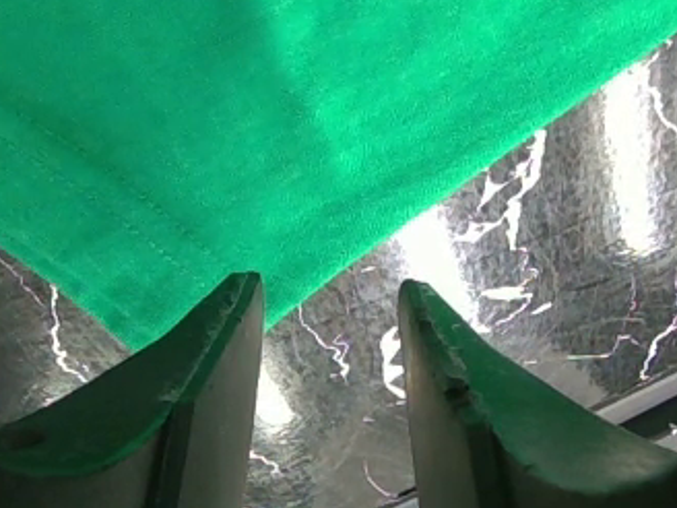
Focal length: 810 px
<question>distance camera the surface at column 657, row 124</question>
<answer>Around 19.4 centimeters.</answer>
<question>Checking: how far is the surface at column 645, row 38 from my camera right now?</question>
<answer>Around 16.6 centimeters.</answer>
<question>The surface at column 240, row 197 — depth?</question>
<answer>Around 16.2 centimeters.</answer>
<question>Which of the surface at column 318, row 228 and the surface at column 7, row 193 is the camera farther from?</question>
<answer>The surface at column 318, row 228.</answer>
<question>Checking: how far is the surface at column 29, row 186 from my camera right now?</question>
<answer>Around 14.5 centimeters.</answer>
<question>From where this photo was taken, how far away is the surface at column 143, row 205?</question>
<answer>Around 15.6 centimeters.</answer>
